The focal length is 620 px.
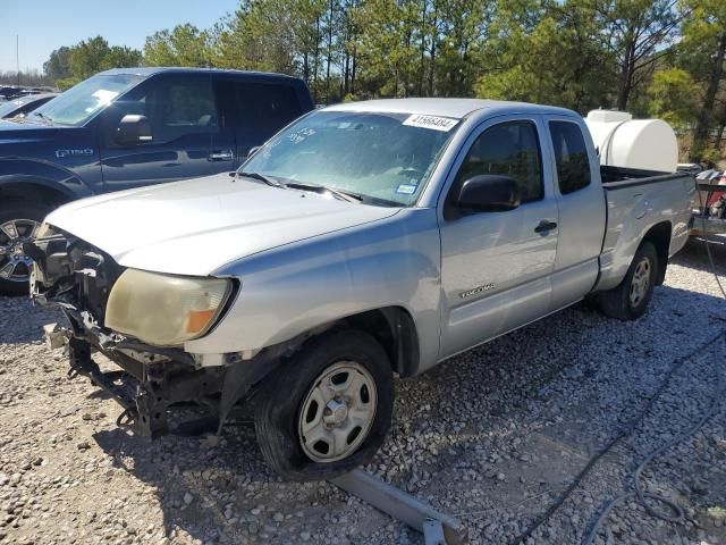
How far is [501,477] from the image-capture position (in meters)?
3.18

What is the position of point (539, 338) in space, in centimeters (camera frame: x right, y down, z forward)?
(146, 55, 511)

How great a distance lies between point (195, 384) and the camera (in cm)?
267

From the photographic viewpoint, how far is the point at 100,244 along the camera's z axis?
2781mm

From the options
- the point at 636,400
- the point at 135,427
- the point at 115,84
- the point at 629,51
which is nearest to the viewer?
the point at 135,427

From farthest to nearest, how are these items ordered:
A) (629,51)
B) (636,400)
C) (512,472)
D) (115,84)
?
(629,51)
(115,84)
(636,400)
(512,472)

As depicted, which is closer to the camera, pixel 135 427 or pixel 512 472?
pixel 135 427

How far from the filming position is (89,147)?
18.5 ft

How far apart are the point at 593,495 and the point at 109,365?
9.89 feet

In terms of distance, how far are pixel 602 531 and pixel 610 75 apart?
14717 mm

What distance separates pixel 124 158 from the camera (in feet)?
19.2

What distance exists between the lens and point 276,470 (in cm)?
279

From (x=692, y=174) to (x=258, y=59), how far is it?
78.6 feet

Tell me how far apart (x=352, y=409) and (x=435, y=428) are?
786 mm

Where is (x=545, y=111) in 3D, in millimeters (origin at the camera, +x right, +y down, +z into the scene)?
(1240, -1093, 4199)

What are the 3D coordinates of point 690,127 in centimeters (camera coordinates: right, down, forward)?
(726, -321, 1369)

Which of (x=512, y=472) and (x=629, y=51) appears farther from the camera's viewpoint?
(x=629, y=51)

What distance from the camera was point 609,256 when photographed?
4852 mm

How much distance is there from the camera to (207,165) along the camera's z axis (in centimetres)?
638

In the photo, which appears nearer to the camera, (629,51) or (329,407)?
(329,407)

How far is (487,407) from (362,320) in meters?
1.24

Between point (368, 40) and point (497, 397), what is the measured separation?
62.8 feet

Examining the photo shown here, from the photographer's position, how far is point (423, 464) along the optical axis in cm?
325
